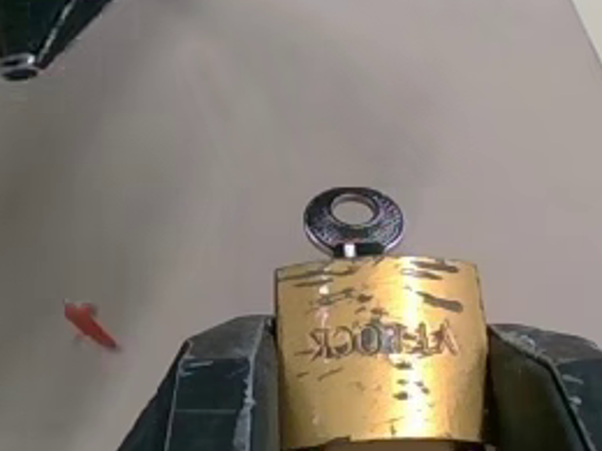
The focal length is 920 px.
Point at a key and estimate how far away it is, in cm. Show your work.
Pixel: (348, 223)
Edge pixels: (304, 222), (404, 222)
Size in pixels = 404 - 304 = 100 px
Real size: about 1.2 cm
Distance = focal length * real size / size in pixels = 920 * 1.2 / 100 = 11.0 cm
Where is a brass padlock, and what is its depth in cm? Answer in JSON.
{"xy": [383, 350], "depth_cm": 9.7}
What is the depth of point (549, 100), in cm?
33.7
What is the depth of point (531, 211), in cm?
29.7
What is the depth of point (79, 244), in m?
0.22
